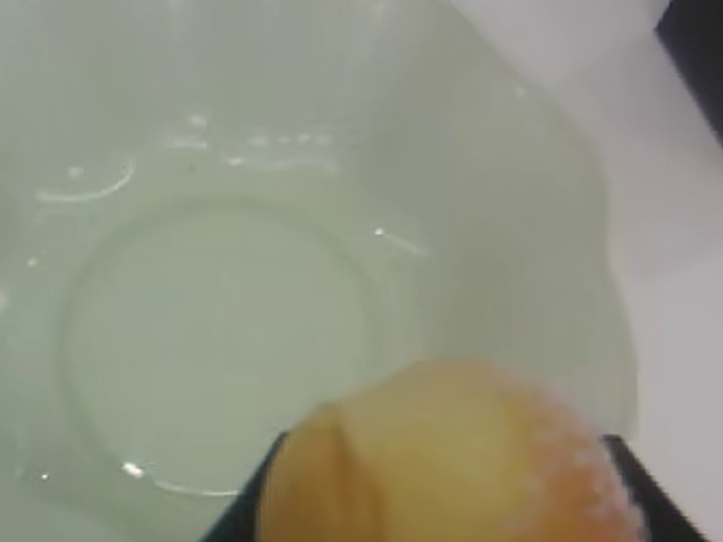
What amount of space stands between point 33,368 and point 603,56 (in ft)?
0.69

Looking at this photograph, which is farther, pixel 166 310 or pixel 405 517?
pixel 166 310

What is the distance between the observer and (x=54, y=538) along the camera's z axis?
0.28 metres

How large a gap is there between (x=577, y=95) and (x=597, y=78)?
10mm

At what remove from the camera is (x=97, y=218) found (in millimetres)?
317

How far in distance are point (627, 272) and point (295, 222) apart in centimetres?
10.7

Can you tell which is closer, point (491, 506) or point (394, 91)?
point (491, 506)

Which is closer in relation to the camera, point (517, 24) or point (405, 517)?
point (405, 517)

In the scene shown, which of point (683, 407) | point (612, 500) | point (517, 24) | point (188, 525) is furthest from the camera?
point (517, 24)

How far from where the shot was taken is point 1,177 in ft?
1.00

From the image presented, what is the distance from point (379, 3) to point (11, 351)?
0.14m

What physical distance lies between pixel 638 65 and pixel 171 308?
0.591 ft

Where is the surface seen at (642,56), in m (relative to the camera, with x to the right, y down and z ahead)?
(0.099, -0.075, 0.365)

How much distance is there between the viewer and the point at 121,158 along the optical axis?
1.050ft

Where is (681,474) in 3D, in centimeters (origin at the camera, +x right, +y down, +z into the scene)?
(9.5, 6.0, 31.2)

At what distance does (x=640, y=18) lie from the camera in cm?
37.0

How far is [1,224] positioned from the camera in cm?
30.6

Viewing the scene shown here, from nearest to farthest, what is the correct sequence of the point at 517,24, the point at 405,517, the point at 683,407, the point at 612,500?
the point at 405,517
the point at 612,500
the point at 683,407
the point at 517,24

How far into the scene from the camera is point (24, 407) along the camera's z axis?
298mm

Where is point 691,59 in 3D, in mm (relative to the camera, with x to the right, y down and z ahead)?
(113, -72, 353)

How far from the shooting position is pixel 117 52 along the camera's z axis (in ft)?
1.01

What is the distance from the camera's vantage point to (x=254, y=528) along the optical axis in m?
0.10

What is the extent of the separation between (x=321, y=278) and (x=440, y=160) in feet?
0.17
